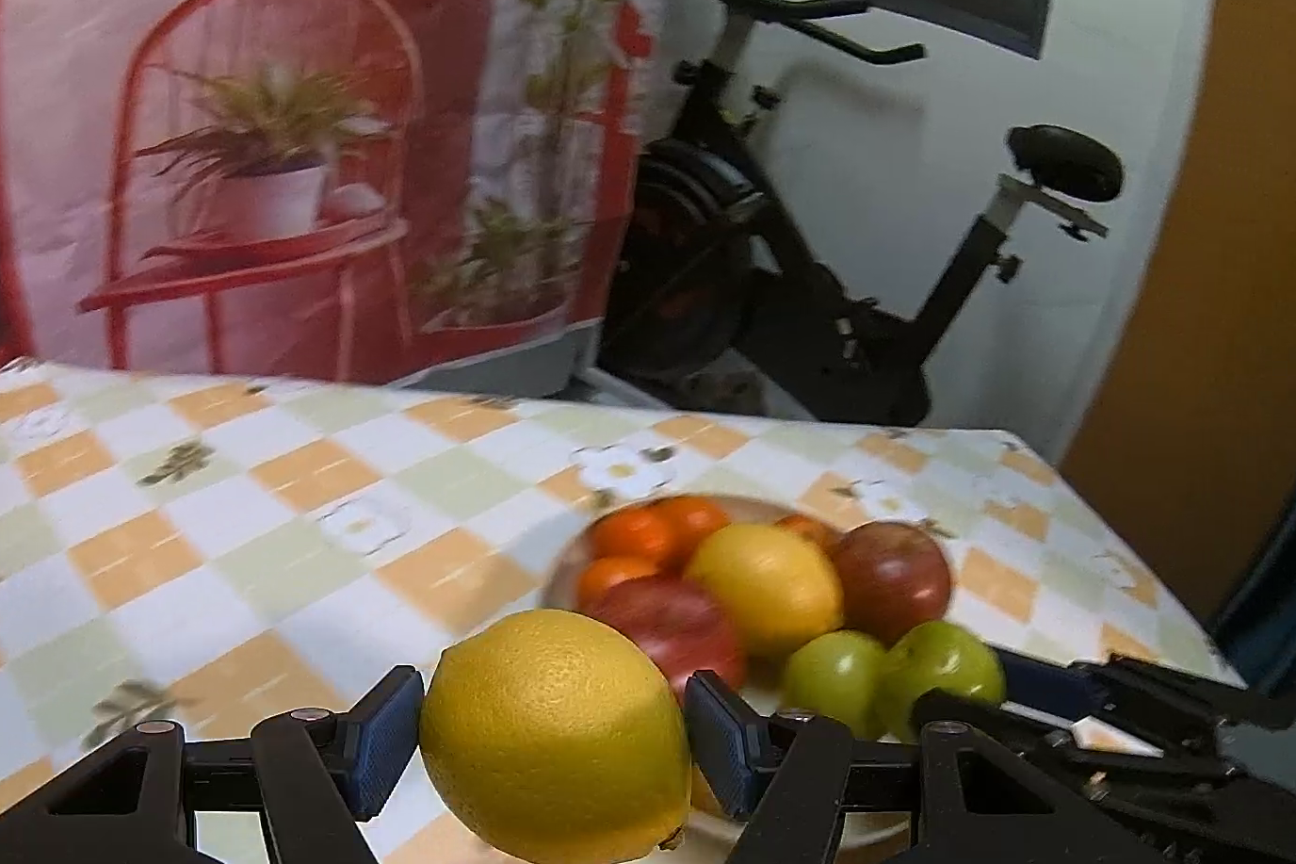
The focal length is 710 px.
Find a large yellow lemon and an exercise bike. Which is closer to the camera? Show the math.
Large yellow lemon: at (551, 735), depth ≈ 12.4 cm
Exercise bike: at (692, 293), depth ≈ 131.2 cm
Comparison: 12.4 < 131.2
Closer to the camera: large yellow lemon
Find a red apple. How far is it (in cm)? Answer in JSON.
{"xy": [891, 564], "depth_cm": 27.1}
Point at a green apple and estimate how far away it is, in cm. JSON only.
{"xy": [932, 654], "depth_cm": 19.9}
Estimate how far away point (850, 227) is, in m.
1.296
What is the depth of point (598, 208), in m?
1.172
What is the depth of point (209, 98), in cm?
59.2
